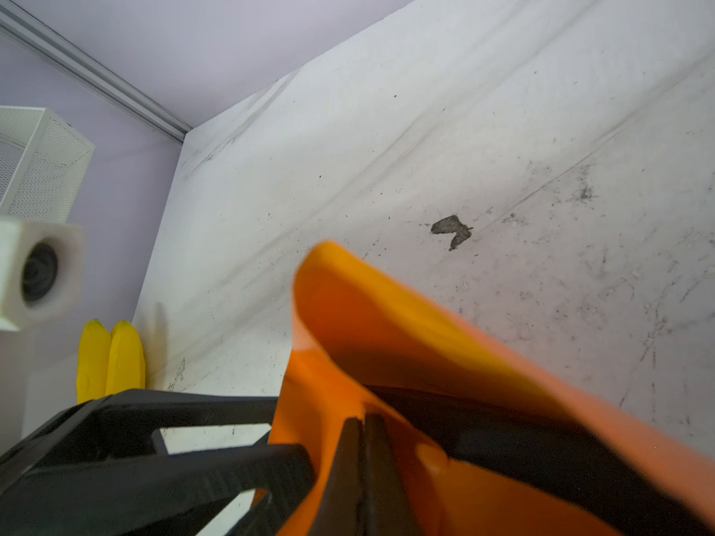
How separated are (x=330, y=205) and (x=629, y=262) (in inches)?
9.69

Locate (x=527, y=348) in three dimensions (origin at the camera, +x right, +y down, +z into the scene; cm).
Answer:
(10.8, 4.7, 19.0)

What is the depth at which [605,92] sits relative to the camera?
0.203m

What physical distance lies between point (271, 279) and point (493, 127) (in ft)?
0.847

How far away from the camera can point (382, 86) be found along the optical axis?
32.6cm

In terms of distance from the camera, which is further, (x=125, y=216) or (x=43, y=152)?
(x=125, y=216)

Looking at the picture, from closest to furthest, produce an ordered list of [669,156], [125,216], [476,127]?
[669,156], [476,127], [125,216]

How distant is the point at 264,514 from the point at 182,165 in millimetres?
610

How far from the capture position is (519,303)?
0.655ft

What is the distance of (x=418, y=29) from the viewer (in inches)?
12.57

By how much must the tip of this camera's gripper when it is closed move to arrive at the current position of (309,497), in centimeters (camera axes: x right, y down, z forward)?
(-1.6, 2.4, 0.8)

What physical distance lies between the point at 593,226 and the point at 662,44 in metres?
0.125

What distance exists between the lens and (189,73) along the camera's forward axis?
1.622 ft

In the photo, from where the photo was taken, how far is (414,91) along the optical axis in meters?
0.299

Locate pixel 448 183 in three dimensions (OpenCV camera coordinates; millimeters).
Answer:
(77, -67, 251)

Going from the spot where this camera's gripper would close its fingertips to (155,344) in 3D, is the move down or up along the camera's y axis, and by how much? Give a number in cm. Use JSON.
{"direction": "down", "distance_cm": 5.5}

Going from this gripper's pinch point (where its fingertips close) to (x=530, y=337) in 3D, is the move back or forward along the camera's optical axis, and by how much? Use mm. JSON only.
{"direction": "forward", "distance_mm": 96}

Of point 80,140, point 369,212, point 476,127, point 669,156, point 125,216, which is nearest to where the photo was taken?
point 669,156

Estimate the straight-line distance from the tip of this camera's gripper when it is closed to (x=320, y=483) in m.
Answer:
0.025

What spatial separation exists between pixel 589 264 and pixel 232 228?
39.2cm

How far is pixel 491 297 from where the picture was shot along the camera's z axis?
210 millimetres

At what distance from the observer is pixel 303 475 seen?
0.341 ft

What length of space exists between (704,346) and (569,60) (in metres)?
0.199

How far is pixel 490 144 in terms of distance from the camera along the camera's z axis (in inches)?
9.42

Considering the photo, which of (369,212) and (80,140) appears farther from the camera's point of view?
(80,140)

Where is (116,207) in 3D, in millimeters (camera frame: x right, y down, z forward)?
(-417, -99, 524)

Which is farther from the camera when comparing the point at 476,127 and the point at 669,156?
the point at 476,127
